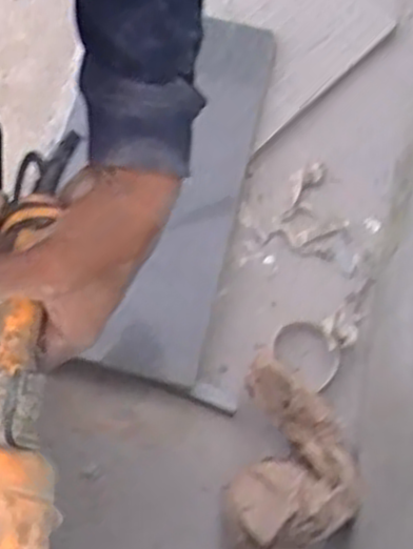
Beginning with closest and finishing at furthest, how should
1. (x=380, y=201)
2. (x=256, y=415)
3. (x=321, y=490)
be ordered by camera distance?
(x=321, y=490)
(x=256, y=415)
(x=380, y=201)

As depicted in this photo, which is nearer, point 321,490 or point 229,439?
point 321,490

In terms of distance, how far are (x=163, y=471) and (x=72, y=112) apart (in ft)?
1.590

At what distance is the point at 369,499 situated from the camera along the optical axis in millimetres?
875

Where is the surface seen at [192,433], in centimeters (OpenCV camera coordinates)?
(-1.8, 17.6, 95.9)

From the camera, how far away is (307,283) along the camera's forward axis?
101.8cm

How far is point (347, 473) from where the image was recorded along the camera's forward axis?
0.884 meters

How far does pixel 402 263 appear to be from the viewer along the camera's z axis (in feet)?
2.990

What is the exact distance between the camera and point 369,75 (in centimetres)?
111.6

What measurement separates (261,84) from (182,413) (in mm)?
441

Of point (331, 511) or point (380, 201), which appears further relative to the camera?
point (380, 201)

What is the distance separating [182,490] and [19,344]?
0.569 m

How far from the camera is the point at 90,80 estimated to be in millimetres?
439

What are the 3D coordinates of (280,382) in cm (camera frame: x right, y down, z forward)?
(7.6, 11.0, 88.8)

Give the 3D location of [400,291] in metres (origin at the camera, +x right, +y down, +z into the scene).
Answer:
(0.204, 0.016, 0.888)

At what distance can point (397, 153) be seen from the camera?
1.035 metres

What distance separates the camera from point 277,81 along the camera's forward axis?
1.076 metres

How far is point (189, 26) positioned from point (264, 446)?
2.011 ft

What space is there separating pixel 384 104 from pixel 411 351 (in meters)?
0.400

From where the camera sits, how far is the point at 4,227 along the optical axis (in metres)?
0.435

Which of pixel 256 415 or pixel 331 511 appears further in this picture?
pixel 256 415

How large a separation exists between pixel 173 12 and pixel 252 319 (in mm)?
628

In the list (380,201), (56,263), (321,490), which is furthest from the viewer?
(380,201)
